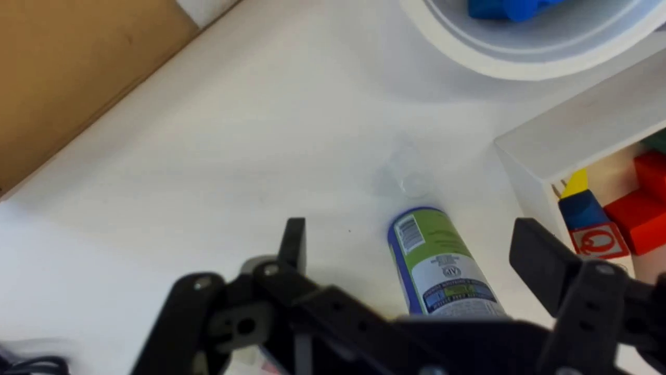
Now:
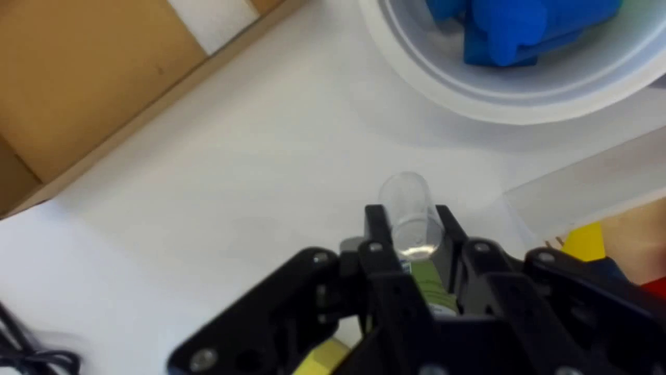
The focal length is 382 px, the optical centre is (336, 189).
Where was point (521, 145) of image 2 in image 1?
[512, 93]
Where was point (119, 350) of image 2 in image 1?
[112, 344]
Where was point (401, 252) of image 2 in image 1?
moved
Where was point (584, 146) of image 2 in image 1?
[566, 90]
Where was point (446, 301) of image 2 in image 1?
[459, 248]
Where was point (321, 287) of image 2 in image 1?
on the gripper
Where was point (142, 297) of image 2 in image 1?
[134, 288]
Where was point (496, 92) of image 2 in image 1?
[513, 49]
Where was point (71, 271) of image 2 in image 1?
[42, 274]
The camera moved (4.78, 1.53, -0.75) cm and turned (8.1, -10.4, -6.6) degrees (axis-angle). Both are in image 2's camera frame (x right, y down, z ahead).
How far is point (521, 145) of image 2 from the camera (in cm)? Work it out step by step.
In image 1: (512, 93)
Lens distortion: small
With the camera's turn undone = (512, 93) rotated by (-8.1, 10.4, 6.6) degrees = (607, 168)
Disparity in x = 607 - 521 = 86 px
Pixels from centre = 607 - 336 = 271 px
Depth = (focal length · move right - pixels from centre · move ahead) / disparity = (382 · 4.78 - 271 · (-0.75)) / 86 = (1825.96 - (-203.25)) / 86 = 2029.21 / 86 = 23.6 cm
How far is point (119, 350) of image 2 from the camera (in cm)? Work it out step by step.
In image 1: (112, 344)
Lens distortion: small
With the camera's turn undone = (112, 344) rotated by (-8.1, 10.4, 6.6) degrees = (168, 370)
Disparity in x = 168 - 119 = 49 px
Pixels from centre = 168 - 336 = -168 px
Depth = (focal length · move right - pixels from centre · move ahead) / disparity = (382 · 4.78 - (-168) · (-0.75)) / 49 = (1825.96 - 126) / 49 = 1699.96 / 49 = 34.7 cm
